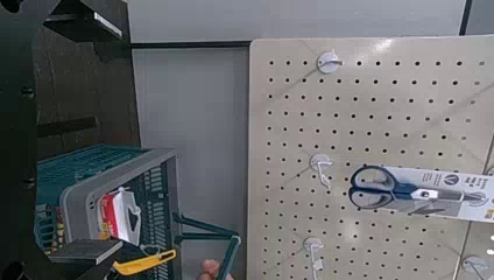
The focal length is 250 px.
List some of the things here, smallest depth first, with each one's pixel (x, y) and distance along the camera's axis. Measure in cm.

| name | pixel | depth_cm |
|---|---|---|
| blue scissors | [372, 186] | 36.4 |
| white plastic hook | [329, 62] | 41.9 |
| white pegboard | [322, 110] | 44.1 |
| white plastic hook | [473, 264] | 45.2 |
| white plastic hook | [319, 162] | 45.6 |
| white plastic hook | [312, 245] | 50.1 |

